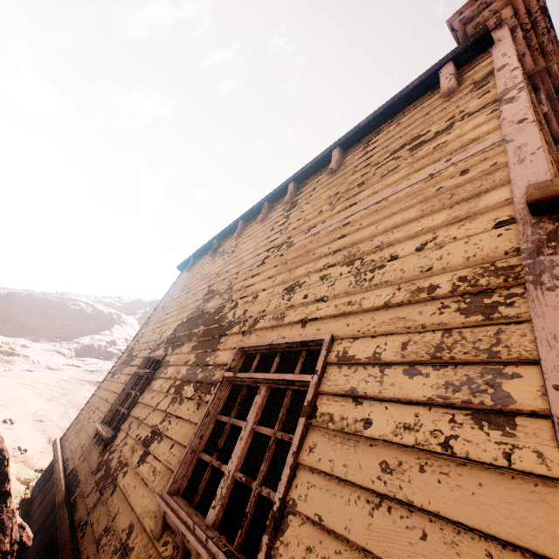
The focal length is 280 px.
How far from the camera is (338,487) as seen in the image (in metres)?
1.42

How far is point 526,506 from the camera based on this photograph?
0.94 m

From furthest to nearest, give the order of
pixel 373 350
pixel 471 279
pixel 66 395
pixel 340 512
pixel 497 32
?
1. pixel 66 395
2. pixel 497 32
3. pixel 373 350
4. pixel 471 279
5. pixel 340 512

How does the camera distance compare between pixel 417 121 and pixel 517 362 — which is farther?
pixel 417 121

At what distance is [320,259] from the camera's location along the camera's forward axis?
3.12 m

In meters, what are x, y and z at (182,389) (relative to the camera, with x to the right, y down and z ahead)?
(-1.25, 1.42, 3.62)

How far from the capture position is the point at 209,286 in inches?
238

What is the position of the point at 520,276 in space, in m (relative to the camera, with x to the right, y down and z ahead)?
(1.21, -0.02, 1.41)

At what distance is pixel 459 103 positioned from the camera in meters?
3.00

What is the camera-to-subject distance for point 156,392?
169 inches

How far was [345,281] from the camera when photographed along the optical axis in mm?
2473

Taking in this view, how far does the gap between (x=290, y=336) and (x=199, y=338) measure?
227cm

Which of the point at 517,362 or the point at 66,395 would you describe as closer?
the point at 517,362

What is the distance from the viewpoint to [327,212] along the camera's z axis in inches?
150

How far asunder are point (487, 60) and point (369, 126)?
155 cm

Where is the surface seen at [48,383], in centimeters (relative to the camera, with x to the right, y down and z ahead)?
(-1271, 569, 1538)

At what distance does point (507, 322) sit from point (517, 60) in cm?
302

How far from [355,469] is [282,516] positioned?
52 cm

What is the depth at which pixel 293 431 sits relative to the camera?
207 centimetres

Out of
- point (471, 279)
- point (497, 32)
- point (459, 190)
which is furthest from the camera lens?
point (497, 32)

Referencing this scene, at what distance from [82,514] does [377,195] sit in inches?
206

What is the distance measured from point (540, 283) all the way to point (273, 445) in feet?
6.07

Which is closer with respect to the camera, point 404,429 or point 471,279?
point 404,429
